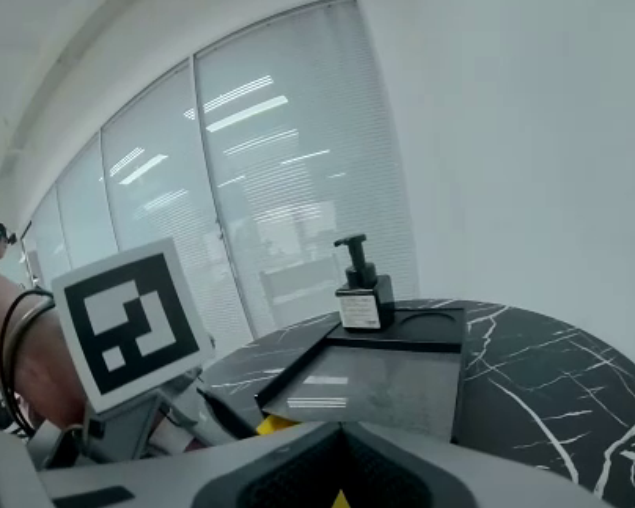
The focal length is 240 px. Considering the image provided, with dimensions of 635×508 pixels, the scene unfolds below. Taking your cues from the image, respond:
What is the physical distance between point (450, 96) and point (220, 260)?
154.7cm

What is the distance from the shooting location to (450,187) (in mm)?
1095

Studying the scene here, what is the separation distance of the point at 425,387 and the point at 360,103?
1388mm

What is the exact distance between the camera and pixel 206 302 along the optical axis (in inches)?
62.31

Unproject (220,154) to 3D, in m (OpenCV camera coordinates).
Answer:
(-0.597, -0.621, 1.442)

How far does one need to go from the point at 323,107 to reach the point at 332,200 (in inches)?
20.54

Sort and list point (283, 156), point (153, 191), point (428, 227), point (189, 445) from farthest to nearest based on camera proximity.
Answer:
point (153, 191), point (283, 156), point (428, 227), point (189, 445)

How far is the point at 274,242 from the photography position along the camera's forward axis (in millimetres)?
1406

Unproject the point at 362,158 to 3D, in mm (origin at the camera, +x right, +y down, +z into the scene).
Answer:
(224, -509, 1229)

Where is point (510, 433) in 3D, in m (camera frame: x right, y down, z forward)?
(0.199, 0.179, 0.151)

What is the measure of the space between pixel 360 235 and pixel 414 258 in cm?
98.3

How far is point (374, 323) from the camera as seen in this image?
0.31 metres

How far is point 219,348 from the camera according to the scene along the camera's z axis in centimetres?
160.8

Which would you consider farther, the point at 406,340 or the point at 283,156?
the point at 283,156

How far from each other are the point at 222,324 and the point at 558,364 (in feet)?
5.68

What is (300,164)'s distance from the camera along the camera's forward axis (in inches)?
51.90

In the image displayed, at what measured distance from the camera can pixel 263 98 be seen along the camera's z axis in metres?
1.34

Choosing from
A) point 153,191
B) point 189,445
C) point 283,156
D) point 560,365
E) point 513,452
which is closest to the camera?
point 189,445

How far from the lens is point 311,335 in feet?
1.81

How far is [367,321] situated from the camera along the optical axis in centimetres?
32.1

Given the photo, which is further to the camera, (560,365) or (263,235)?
(263,235)

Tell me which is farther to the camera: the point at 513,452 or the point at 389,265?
the point at 389,265

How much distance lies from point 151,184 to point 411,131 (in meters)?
1.74
